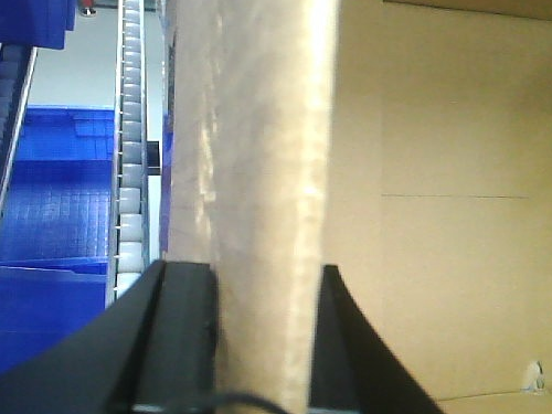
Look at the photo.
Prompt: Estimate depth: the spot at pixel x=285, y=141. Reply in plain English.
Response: The camera is 7 centimetres from the spot at pixel x=285, y=141.

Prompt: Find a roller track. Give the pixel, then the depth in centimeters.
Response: x=127, y=158, 61 centimetres

